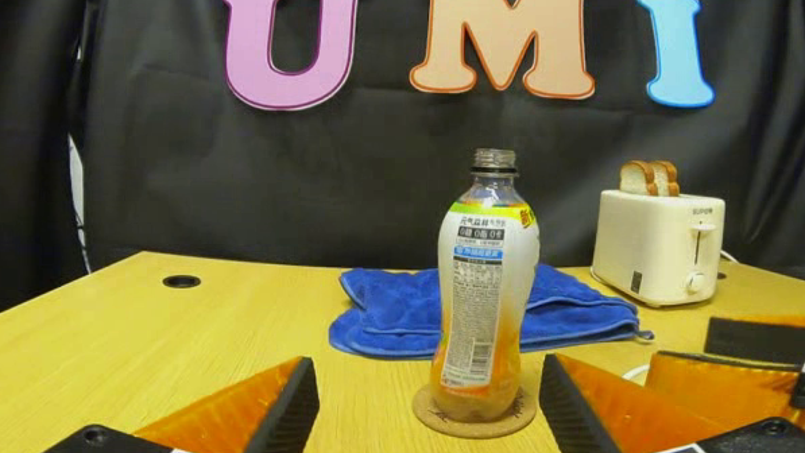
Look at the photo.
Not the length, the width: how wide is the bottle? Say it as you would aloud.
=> Five centimetres
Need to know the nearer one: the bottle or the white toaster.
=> The bottle
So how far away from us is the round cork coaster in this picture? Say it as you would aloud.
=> Twenty-three centimetres
